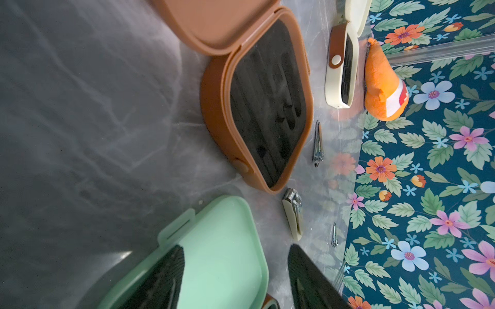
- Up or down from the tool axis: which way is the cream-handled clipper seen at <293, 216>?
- Down
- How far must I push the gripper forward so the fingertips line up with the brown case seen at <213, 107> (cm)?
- Approx. 3.1 cm
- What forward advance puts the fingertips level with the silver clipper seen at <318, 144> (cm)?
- Approx. 17.1 cm
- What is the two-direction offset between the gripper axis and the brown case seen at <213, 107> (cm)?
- Left: 1.4 cm, then up: 6.8 cm
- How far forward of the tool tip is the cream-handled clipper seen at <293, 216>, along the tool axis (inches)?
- Approx. 3.5 in
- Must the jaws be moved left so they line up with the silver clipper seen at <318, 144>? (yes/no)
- No
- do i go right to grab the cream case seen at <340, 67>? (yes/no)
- Yes
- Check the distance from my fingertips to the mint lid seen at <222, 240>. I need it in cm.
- Approx. 3.3 cm
